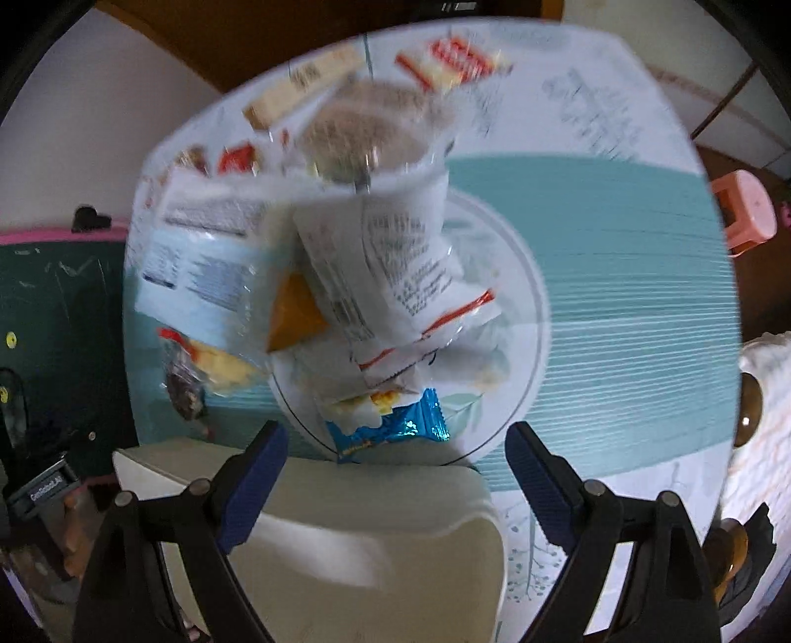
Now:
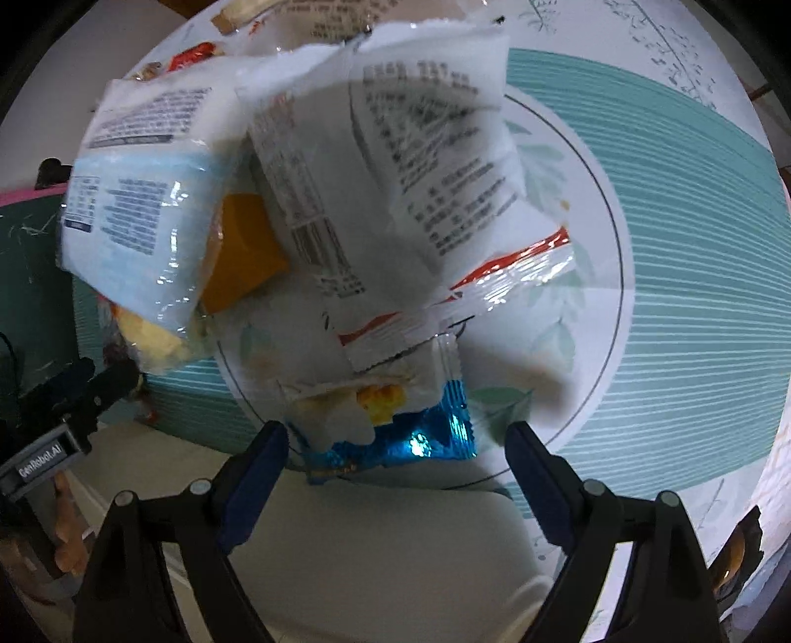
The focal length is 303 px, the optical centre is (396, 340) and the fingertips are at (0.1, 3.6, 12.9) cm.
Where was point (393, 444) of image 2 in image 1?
[393, 428]
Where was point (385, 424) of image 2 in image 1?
[388, 413]
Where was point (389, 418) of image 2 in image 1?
[390, 410]
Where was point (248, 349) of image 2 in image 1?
[296, 376]
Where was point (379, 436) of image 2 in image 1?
[384, 422]
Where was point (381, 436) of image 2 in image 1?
[386, 421]
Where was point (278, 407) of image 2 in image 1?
[317, 411]
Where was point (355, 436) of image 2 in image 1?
[370, 423]
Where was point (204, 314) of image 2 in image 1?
[265, 353]
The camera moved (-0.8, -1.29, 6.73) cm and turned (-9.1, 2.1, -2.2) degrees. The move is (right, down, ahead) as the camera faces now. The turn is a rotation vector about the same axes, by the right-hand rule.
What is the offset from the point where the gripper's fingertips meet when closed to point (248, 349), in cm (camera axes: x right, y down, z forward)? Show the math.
In image 1: (296, 376)
Lens distortion: too large to triangulate
Depth by eye ~ 12.5 cm
Right of the camera ~ -6.6 cm
Down from the camera ~ 0.4 cm
From the fingertips = (right, down, depth) - fingertips = (-6.6, 0.4, 12.5) - (0.1, 3.6, 12.9) = (-6.7, -3.2, -0.4) cm
Between the fingers? no
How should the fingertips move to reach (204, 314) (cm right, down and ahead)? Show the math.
In image 1: (265, 353)
Lens distortion: too large to triangulate
Depth by eye ~ 11.4 cm
Right of the camera ~ -8.4 cm
Down from the camera ~ -1.2 cm
From the fingertips = (right, down, depth) - fingertips = (-8.4, -1.2, 11.4) - (0.1, 3.6, 12.9) = (-8.5, -4.8, -1.5) cm
Between the fingers? no
